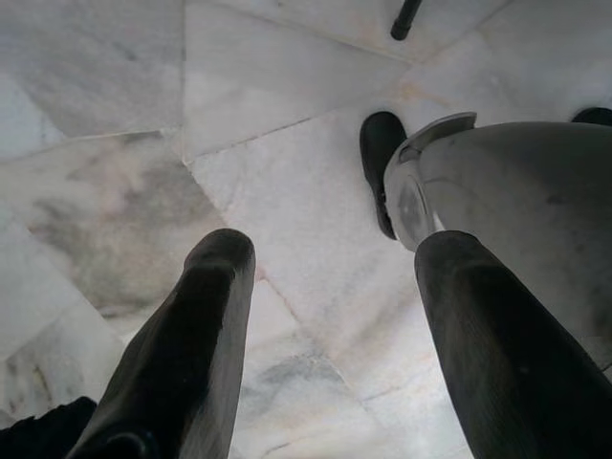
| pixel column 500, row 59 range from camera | 544 millimeters |
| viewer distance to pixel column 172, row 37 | 567 millimeters |
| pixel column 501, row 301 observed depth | 69 millimeters |
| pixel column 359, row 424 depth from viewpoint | 716 millimeters |
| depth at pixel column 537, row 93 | 552 millimeters |
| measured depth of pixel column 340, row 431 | 723 millimeters |
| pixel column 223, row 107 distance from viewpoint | 588 millimeters |
